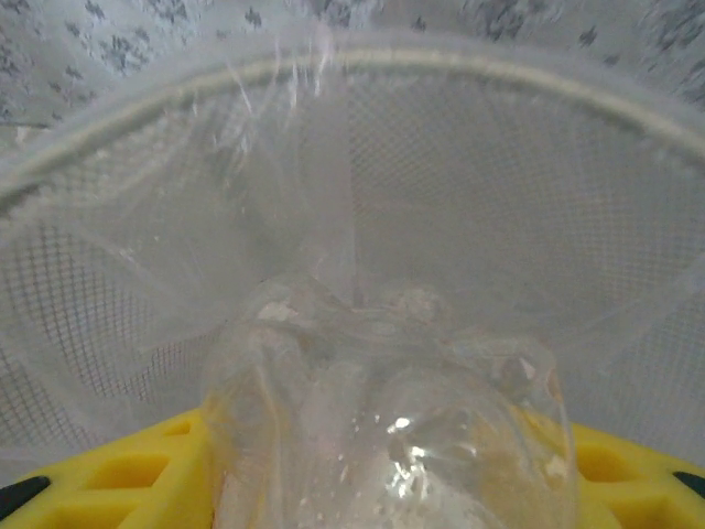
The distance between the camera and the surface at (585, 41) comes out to 29.4 cm.
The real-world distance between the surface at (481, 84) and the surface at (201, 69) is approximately 7.5 cm.
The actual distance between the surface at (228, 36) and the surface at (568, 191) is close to 29.0 cm.
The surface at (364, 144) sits 13.6 cm from the camera.
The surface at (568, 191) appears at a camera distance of 12.4 cm.
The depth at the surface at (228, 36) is 31.8 cm.
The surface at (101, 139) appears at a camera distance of 10.5 cm.
